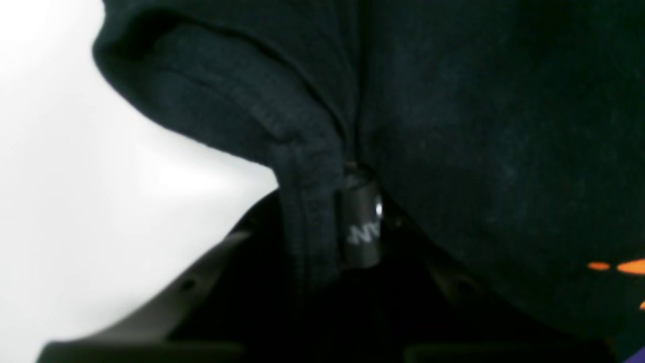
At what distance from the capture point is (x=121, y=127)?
13.6 centimetres

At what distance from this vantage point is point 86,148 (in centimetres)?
14.1

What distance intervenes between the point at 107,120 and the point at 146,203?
0.05 m

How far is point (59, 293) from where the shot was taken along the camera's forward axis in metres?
0.18

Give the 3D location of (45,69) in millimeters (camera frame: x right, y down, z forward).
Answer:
(-134, -55, 127)

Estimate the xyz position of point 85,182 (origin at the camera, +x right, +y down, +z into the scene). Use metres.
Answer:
(-0.132, -0.001, 0.148)

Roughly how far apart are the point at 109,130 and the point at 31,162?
0.05 meters

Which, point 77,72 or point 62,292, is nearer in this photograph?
point 77,72

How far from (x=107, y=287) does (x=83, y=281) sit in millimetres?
15

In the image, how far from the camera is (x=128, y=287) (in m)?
0.17

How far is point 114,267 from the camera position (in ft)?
0.54

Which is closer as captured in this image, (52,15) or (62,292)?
(52,15)

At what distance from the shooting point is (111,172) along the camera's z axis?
0.14m

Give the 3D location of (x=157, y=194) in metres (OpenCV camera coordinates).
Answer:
(-0.091, 0.005, 0.146)

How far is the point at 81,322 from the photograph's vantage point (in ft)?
0.60

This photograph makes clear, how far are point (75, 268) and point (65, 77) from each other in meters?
0.12

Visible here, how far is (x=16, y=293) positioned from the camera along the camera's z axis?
7.09 inches

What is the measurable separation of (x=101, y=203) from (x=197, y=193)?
0.06 metres

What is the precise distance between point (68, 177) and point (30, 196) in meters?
0.03

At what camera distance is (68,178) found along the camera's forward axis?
0.482ft
